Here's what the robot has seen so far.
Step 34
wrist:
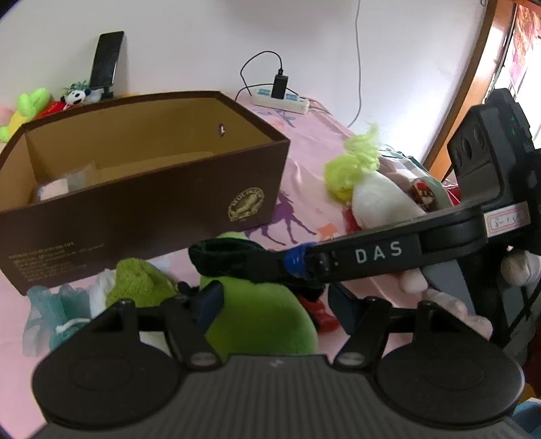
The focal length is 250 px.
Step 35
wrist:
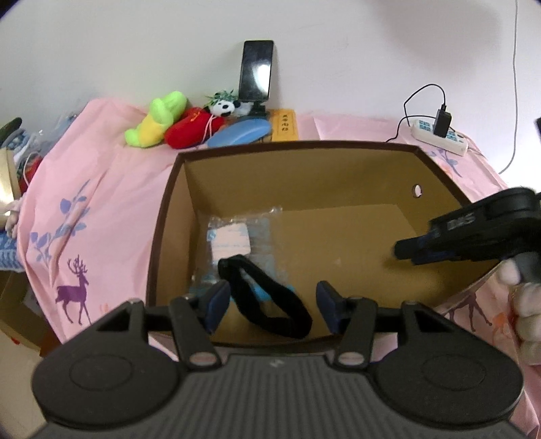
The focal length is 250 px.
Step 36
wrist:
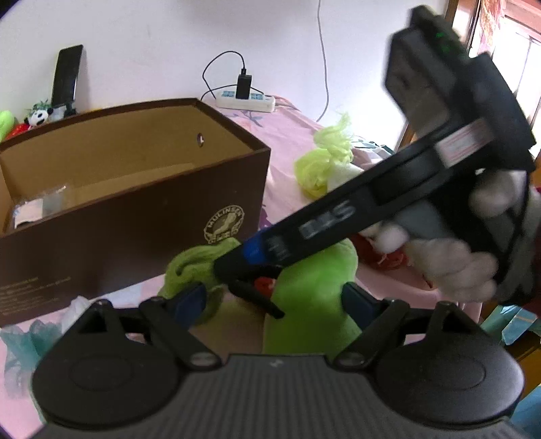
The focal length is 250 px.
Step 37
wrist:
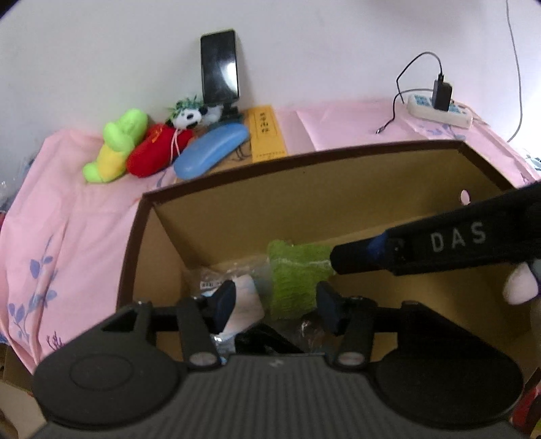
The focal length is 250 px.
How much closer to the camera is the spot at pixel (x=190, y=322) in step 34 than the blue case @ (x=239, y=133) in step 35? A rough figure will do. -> 377 millimetres
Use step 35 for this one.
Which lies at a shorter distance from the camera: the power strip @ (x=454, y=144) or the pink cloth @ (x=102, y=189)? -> the pink cloth
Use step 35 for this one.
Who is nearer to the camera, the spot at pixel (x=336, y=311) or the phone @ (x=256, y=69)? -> the spot at pixel (x=336, y=311)
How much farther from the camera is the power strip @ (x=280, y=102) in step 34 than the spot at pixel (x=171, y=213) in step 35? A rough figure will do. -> 423 millimetres
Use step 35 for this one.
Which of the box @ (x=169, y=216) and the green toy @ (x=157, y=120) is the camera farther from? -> the green toy
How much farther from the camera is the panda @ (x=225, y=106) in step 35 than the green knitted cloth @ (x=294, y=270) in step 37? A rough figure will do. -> 321 millimetres
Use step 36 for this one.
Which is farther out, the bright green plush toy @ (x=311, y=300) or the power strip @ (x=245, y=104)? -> the power strip
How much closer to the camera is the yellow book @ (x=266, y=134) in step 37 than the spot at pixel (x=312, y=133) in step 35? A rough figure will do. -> 103 millimetres
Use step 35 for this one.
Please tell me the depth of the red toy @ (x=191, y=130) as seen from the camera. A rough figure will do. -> 491 millimetres
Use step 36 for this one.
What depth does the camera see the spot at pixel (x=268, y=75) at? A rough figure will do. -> 721 millimetres
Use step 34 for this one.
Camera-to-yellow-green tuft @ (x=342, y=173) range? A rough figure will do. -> 308 millimetres
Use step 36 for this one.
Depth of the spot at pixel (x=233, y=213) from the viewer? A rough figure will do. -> 229 millimetres
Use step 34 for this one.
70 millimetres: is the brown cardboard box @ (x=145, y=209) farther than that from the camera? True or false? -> true
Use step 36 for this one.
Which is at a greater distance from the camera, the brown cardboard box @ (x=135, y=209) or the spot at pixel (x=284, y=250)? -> the brown cardboard box @ (x=135, y=209)
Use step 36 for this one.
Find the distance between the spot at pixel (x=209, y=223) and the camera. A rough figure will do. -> 215 millimetres
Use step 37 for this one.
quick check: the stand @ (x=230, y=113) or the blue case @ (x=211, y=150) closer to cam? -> the blue case
